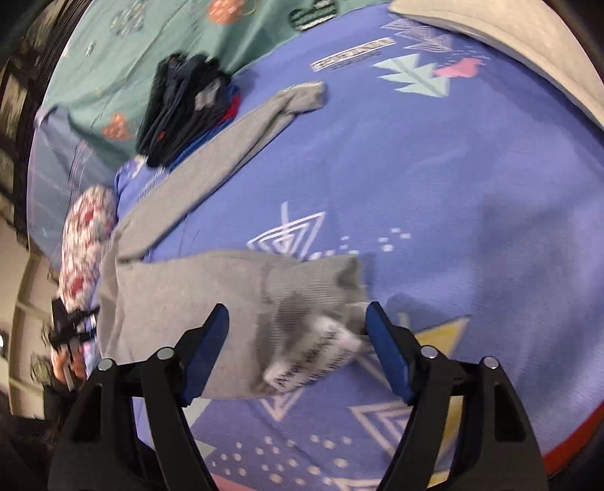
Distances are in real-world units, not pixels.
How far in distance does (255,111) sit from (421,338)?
0.423 metres

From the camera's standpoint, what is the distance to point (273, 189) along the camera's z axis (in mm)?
262

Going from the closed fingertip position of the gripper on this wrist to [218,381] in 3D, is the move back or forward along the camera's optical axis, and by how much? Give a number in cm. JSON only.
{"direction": "forward", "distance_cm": 2.1}

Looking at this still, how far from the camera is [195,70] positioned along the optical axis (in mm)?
324

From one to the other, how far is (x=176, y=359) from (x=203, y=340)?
0.016 meters

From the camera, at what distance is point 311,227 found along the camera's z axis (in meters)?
0.207

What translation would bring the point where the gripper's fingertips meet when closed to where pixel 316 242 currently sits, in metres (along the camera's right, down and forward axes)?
(0.014, -0.040, 0.067)

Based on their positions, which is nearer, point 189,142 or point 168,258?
point 168,258

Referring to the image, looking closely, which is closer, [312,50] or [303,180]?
[303,180]

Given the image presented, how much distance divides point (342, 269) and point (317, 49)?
49.6 centimetres

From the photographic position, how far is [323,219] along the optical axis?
0.204 m

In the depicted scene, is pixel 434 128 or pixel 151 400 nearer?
pixel 151 400

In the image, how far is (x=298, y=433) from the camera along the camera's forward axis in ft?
0.354

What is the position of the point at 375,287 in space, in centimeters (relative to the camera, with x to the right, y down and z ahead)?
(5.1, 2.7, 15.0)

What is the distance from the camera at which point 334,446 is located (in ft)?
0.305

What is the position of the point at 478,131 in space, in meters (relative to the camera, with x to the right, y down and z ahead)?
(0.173, -0.112, 0.152)

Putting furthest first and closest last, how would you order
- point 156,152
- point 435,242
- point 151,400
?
point 156,152 > point 435,242 > point 151,400

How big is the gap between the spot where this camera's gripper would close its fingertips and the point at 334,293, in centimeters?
2.3

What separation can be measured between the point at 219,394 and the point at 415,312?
0.153 m

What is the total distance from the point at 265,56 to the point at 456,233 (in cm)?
59.9

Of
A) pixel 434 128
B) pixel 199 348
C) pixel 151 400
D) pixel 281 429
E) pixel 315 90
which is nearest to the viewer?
pixel 151 400

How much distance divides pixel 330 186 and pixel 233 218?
128mm

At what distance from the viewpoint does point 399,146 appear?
0.642ft

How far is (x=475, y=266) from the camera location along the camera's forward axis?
0.366ft

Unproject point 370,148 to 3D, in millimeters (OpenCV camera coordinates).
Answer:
(73, -100, 213)

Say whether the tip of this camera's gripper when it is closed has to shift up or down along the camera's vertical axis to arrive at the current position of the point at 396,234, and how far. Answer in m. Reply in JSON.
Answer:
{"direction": "up", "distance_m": 0.046}

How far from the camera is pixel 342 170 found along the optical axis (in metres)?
0.219
